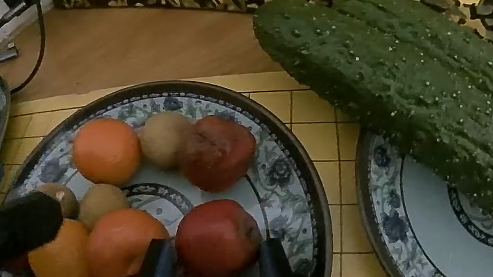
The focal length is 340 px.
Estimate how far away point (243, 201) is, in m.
0.15
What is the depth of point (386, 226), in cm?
12.5
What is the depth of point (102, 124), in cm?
15.6
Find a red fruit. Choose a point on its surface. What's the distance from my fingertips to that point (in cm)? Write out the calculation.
Where the fingertips would meet: pixel (220, 254), depth ≈ 12.9 cm
Red fruit: pixel (217, 240), depth ≈ 11.2 cm
Ahead = object depth - fingertip depth = 11.2 - 12.9 = -1.7 cm
Right of the fingertips ≈ -0.1 cm
Down from the fingertips ≈ -1.0 cm
Total distance = √(ahead² + right² + down²) = √((-1.7)² + (-0.1)² + (-1.0)²) = 2.0 cm
